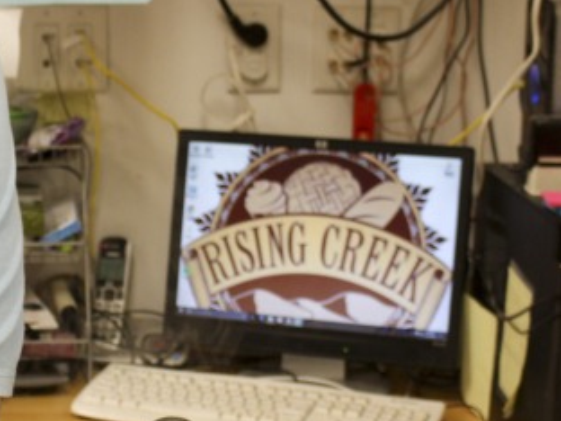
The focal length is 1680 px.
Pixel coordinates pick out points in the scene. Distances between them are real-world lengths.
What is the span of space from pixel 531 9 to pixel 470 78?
163mm

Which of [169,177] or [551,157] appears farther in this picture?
[169,177]

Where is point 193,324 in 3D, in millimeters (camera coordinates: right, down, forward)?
(-124, 162, 2381)

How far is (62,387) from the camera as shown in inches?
91.4

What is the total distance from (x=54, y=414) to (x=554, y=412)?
2.16 ft

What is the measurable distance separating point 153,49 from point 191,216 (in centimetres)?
27

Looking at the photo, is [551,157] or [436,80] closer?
[551,157]

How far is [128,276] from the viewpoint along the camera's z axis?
2.50 m

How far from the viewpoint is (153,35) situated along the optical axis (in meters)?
2.48

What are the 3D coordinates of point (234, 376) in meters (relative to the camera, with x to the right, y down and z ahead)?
(-0.06, 0.23, 2.33)

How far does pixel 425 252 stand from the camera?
91.3 inches

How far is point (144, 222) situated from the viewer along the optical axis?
2535mm

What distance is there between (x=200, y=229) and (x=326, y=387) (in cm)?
29

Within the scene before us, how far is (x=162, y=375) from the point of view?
2308 millimetres

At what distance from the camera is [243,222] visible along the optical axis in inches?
93.2

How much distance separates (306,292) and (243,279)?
3.6 inches

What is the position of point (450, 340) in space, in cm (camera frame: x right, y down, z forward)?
(23, 18, 230)

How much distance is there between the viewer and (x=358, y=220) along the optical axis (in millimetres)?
2337

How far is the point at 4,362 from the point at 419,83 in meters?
1.31

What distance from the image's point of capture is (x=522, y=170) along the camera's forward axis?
222cm
